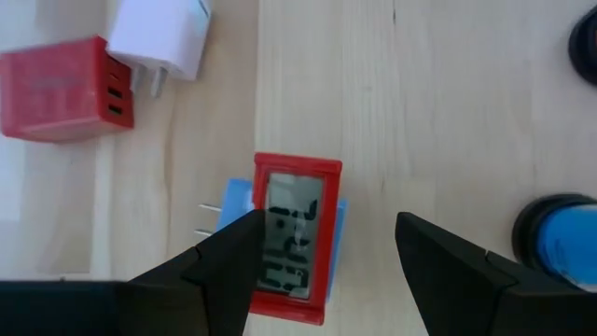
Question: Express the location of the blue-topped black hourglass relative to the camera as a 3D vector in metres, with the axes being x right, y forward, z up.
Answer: (0.112, 0.129, -0.032)

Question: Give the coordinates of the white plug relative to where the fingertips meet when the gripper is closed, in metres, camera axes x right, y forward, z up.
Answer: (-0.079, 0.038, 0.082)

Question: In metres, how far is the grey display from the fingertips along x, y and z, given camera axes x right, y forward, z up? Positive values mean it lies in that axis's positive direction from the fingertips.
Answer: (-0.011, 0.007, -0.007)

